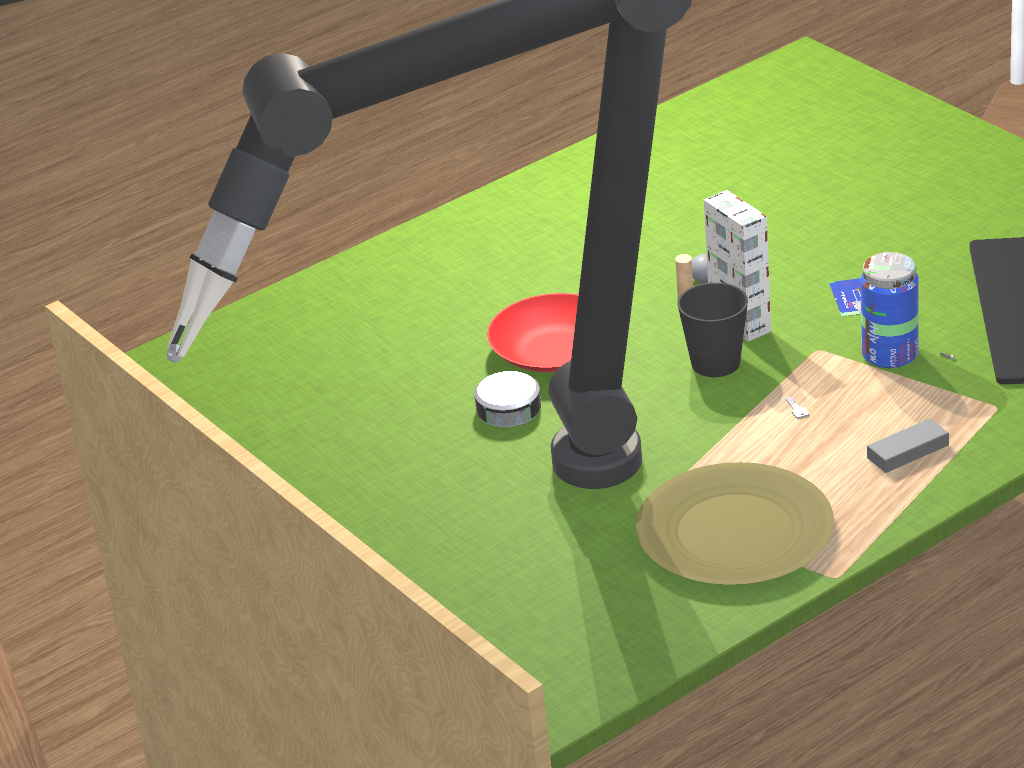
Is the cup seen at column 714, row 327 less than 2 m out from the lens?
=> nope
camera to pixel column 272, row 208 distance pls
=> 3.10 m
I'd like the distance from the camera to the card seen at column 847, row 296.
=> 3.65 m
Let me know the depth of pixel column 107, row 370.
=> 3.50 m
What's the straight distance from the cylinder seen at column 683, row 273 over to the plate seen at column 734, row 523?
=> 0.49 m
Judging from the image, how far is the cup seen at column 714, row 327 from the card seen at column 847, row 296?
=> 0.28 m
